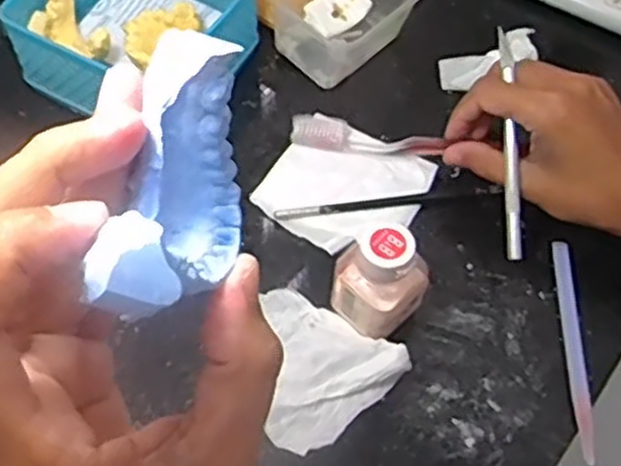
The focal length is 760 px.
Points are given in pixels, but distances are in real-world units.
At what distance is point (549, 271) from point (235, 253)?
12.43 inches

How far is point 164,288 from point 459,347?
0.318 m

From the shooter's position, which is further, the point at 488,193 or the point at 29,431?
the point at 488,193

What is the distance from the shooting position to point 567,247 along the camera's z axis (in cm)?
47.6

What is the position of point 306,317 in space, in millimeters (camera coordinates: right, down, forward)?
(-3, 49, 442)

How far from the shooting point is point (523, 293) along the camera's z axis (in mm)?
462

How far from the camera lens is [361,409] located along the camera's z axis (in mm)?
417

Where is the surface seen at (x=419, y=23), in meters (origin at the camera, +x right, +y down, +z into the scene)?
(0.081, -0.156, 0.574)

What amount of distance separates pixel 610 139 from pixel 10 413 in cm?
37.2

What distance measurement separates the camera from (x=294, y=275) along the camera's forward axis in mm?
455

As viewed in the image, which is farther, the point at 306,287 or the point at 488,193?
the point at 488,193

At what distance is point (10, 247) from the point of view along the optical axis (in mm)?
149

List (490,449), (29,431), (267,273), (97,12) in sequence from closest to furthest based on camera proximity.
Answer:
(29,431), (490,449), (267,273), (97,12)

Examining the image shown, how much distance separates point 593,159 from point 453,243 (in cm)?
9.7

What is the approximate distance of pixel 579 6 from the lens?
61.5 cm

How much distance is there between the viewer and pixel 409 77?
55.9 centimetres

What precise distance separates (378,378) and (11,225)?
29.2 cm

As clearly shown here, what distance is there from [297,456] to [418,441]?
66 mm

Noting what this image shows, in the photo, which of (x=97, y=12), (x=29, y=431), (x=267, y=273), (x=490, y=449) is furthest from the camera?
(x=97, y=12)

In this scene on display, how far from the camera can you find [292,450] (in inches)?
15.96

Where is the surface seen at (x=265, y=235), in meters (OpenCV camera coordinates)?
(-0.028, 0.001, 0.474)

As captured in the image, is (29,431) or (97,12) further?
(97,12)

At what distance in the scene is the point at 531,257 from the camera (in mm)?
476
